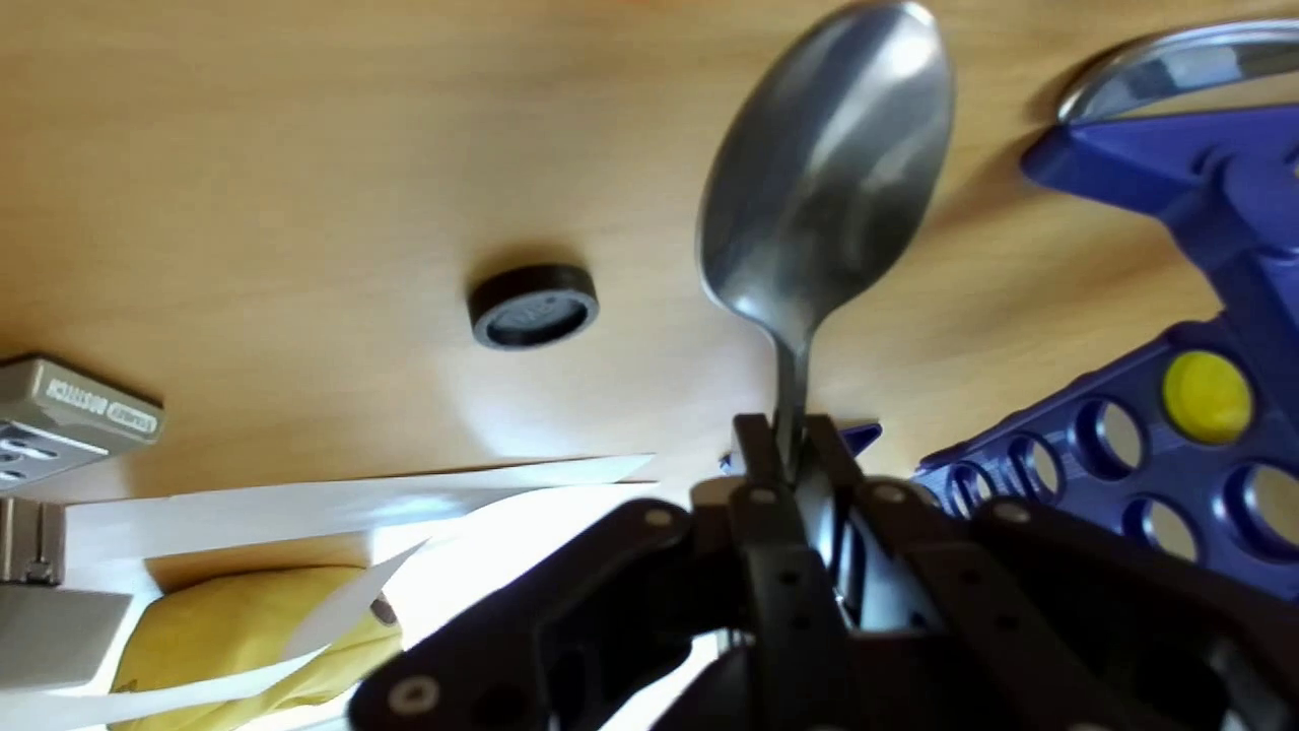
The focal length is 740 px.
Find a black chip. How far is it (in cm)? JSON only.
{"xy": [534, 306], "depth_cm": 18.2}
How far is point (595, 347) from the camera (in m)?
0.229
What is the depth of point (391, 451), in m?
0.262
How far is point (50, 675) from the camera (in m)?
0.148
